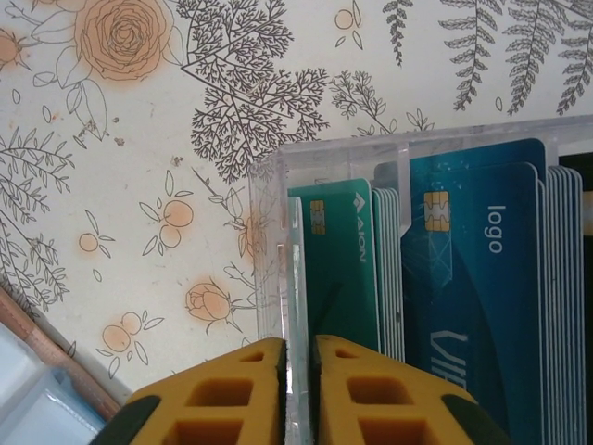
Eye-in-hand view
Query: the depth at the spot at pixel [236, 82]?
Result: The depth is 147 mm.
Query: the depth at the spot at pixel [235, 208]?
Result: The depth is 150 mm.
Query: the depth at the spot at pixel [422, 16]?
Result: The depth is 139 mm.
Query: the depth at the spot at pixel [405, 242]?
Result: The depth is 109 mm.
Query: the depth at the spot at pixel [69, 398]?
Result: The depth is 150 mm.
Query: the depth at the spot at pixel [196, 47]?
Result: The depth is 148 mm.
